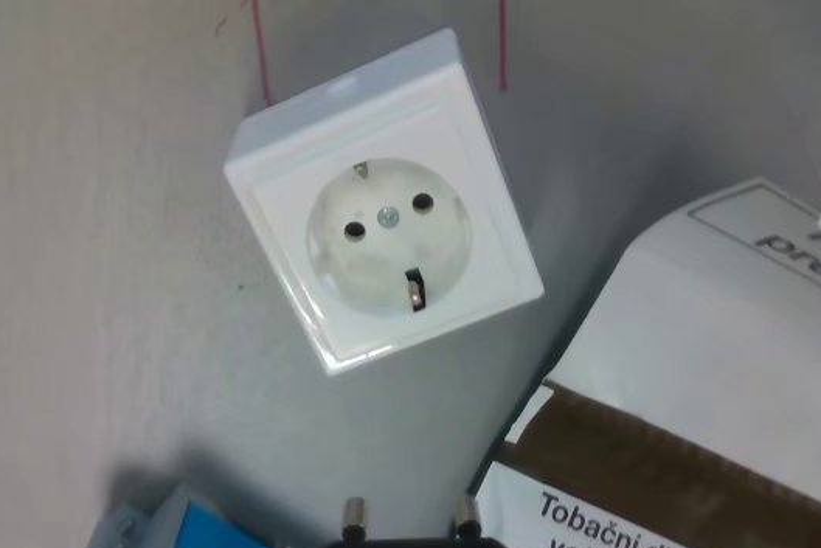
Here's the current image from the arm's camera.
distance from camera to the white socket at x=367, y=179 = 22.8 cm.
the white socket at x=367, y=179 - width = 5.9 cm.
